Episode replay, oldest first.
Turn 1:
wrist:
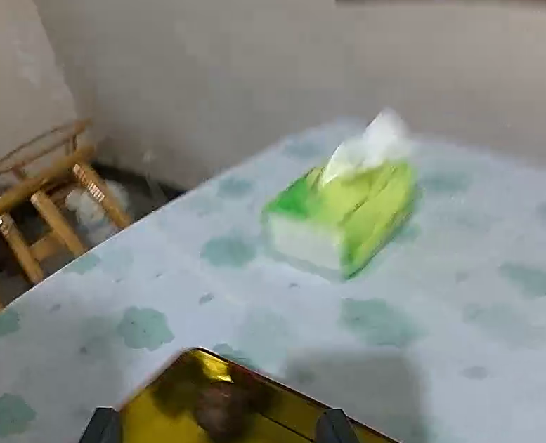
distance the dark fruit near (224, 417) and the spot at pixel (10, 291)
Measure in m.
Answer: ~1.997 metres
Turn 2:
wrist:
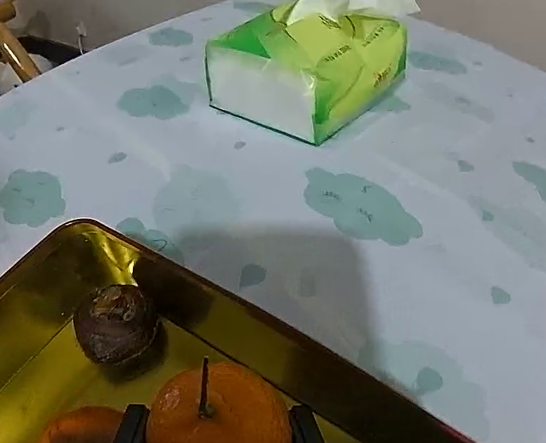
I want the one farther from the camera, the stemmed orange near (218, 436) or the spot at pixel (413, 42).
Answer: The more distant is the spot at pixel (413, 42).
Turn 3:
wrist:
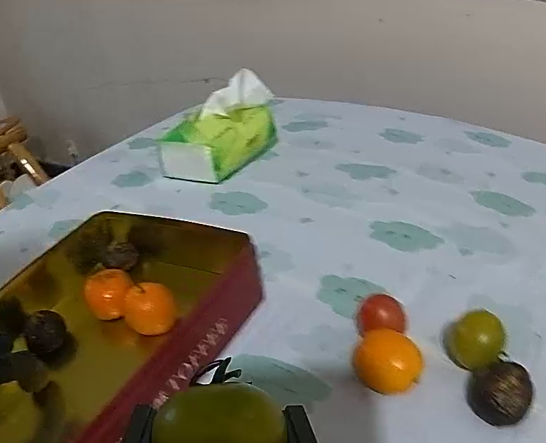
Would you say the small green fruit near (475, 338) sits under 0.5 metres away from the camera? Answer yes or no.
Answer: Yes
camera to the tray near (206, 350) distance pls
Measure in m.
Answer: Close to 0.261 metres.
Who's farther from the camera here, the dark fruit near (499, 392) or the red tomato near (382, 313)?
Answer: That would be the red tomato.
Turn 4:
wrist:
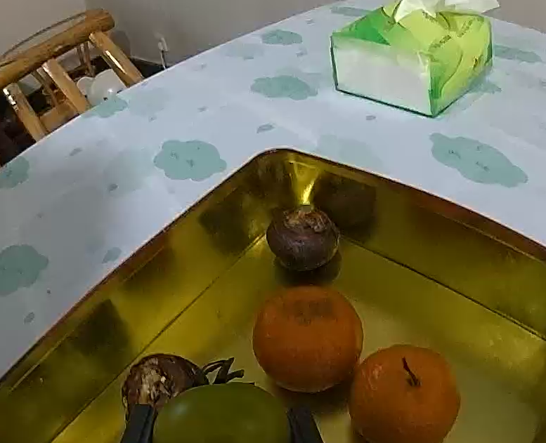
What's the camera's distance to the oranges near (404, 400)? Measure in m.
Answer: It's 0.123 metres away.
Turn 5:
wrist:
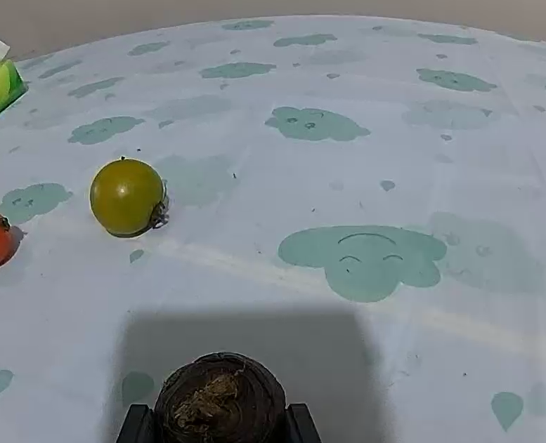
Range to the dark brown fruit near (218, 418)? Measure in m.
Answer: Somewhere near 0.099 metres.
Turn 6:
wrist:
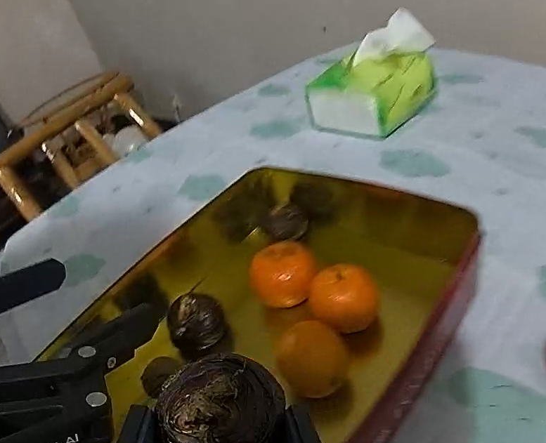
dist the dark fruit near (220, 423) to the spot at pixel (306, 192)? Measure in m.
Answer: It's about 0.225 metres.
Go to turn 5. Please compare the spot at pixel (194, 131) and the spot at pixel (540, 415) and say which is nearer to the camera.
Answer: It looks like the spot at pixel (540, 415) is nearer.
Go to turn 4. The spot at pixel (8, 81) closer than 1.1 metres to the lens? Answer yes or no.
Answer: Yes
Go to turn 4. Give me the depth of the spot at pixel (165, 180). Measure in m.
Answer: About 0.299 metres from the camera.
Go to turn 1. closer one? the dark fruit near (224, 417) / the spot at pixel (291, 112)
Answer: Looks like the dark fruit near (224, 417).
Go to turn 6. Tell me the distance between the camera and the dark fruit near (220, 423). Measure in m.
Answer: Depth: 0.098 metres.
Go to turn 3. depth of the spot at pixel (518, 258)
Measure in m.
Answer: 0.328 metres or so.
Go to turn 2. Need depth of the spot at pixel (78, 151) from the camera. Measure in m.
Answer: Depth: 0.278 metres.
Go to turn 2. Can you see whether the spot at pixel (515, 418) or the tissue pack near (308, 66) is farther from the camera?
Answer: Farther: the tissue pack near (308, 66)
